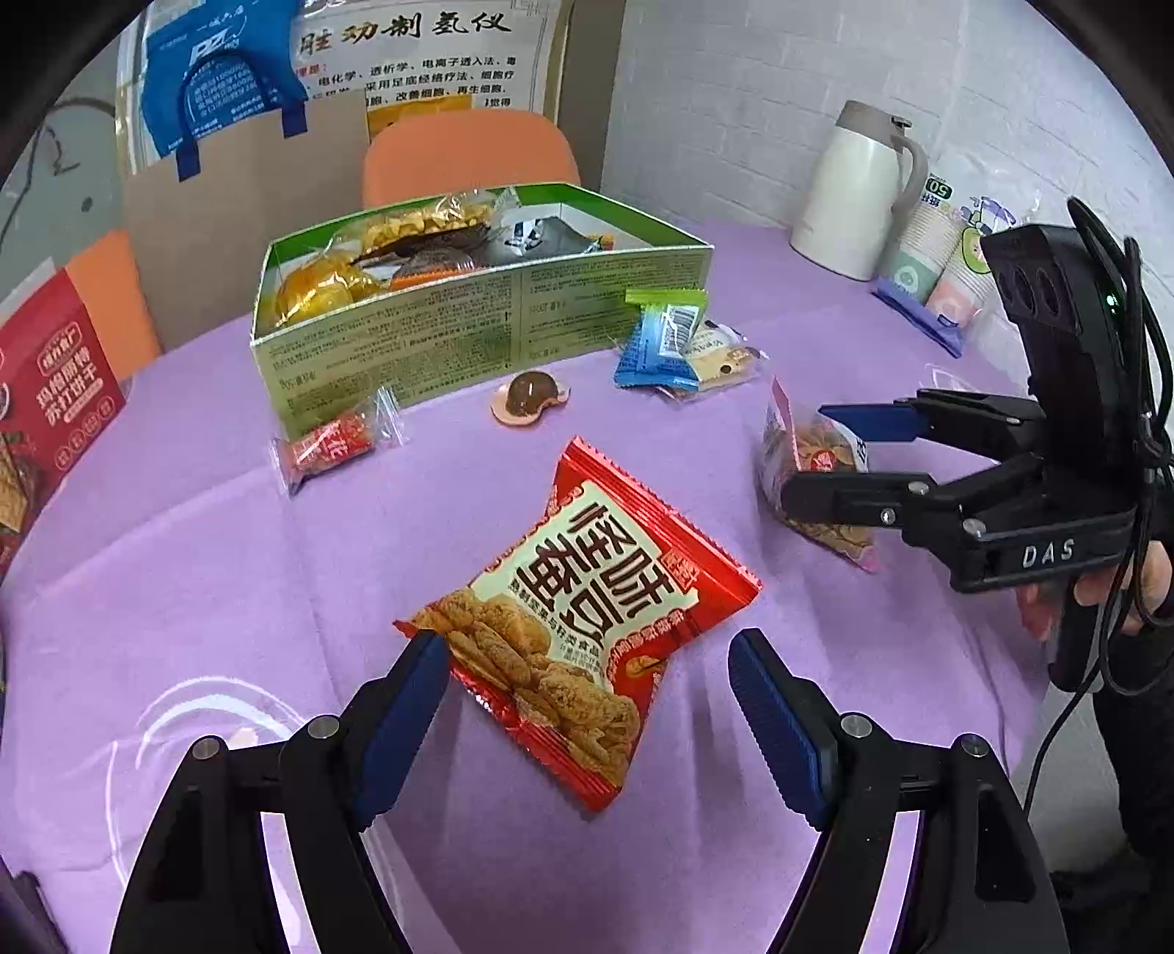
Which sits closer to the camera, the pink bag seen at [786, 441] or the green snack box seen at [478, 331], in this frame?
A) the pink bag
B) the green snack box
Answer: A
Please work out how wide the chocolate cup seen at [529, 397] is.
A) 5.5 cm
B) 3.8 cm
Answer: B
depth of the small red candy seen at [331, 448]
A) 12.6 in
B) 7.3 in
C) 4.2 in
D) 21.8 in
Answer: B
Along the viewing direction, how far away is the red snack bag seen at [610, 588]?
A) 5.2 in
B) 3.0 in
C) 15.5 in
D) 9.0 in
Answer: A
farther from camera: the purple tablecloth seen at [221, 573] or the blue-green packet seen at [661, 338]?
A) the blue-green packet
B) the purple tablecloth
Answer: A
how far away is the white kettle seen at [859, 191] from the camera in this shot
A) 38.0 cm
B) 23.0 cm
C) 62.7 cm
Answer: A
